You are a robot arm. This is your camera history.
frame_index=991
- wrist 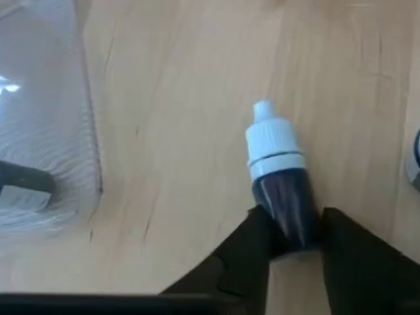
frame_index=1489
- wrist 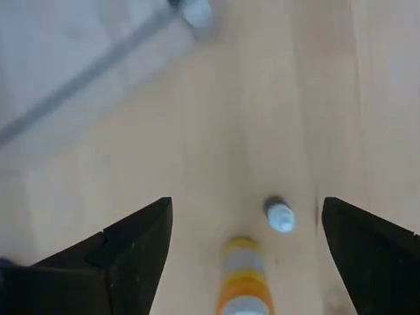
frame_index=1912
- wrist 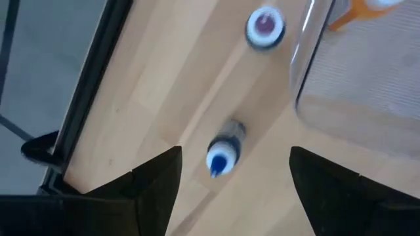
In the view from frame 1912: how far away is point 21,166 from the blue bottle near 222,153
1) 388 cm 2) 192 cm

2

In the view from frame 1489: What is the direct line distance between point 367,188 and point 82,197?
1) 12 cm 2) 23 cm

2

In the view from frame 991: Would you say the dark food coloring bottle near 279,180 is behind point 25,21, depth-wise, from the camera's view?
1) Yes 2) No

2

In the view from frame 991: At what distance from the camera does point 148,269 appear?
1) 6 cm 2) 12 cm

2

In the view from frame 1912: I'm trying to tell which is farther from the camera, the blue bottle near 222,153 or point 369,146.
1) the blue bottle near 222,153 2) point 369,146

2

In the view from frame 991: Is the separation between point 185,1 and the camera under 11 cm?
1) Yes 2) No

2

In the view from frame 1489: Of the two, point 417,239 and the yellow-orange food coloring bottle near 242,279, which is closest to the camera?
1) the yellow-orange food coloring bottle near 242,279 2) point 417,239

2

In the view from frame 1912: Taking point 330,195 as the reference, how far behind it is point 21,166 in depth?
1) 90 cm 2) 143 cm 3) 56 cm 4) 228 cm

2

